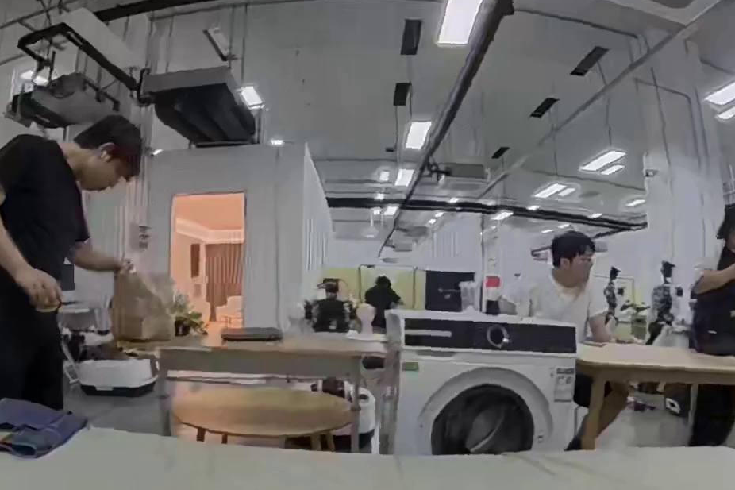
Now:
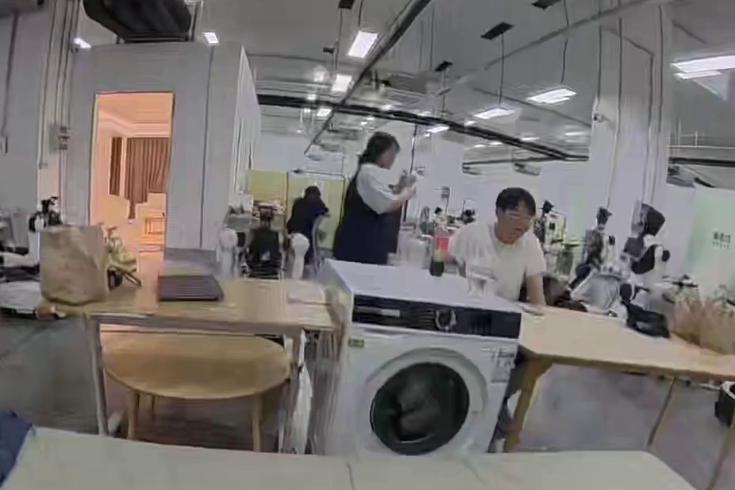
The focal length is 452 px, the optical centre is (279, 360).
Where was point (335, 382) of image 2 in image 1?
[394, 410]
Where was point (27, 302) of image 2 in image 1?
[105, 379]
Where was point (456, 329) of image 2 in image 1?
[509, 347]
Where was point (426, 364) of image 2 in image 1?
[485, 389]
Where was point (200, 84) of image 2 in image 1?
[268, 182]
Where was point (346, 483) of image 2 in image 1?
[394, 474]
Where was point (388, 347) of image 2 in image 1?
[443, 369]
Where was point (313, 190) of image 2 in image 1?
[383, 280]
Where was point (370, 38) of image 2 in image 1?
[423, 127]
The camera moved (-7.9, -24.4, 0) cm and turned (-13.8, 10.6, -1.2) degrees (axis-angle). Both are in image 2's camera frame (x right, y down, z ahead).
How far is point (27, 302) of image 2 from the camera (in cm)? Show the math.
Same point in image 1: (105, 379)
Lens distortion: too large to triangulate
Estimated depth ≈ 324.6 cm
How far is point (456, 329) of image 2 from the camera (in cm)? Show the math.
Same point in image 1: (509, 347)
Lens distortion: too large to triangulate
Estimated depth ≈ 131.2 cm
